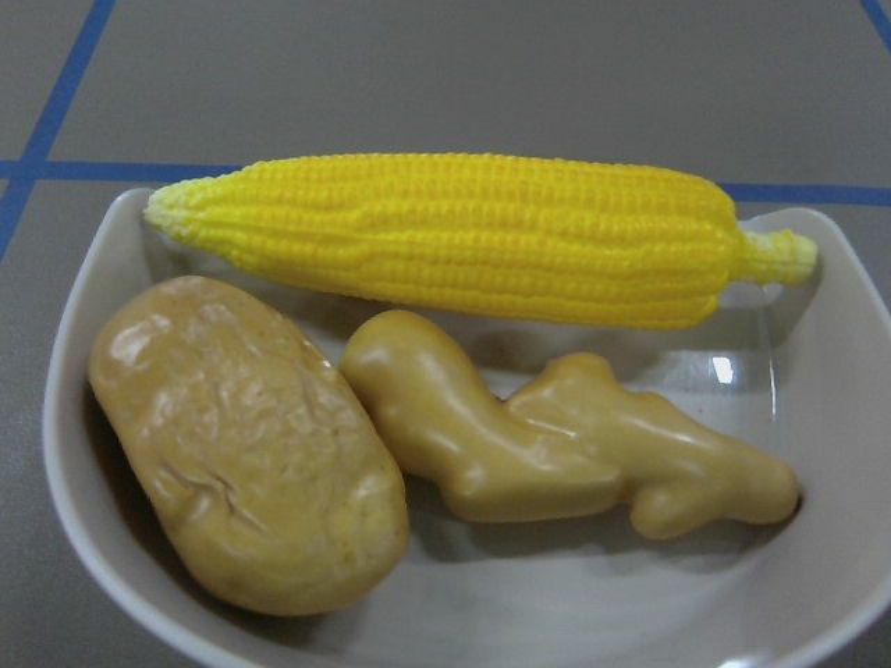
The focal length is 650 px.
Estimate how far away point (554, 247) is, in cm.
18.0
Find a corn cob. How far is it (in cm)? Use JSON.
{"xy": [490, 235], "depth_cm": 17.8}
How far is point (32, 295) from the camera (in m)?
0.220
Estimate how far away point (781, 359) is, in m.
0.216
